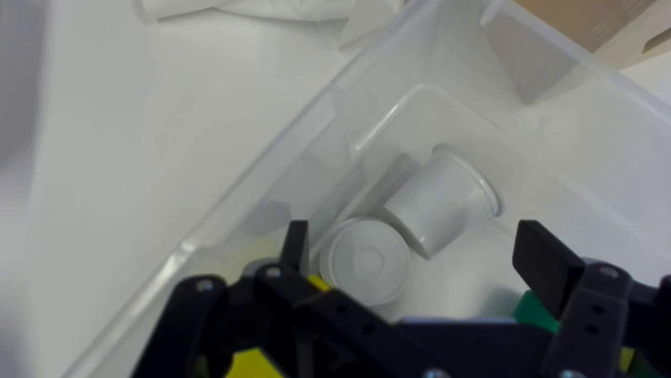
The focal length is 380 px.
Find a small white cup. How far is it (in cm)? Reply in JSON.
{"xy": [442, 201], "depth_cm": 19.0}
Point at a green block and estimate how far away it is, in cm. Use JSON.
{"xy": [533, 312], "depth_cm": 20.1}
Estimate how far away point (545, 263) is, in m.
0.14
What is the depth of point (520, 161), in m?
0.24
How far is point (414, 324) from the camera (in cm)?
9.6
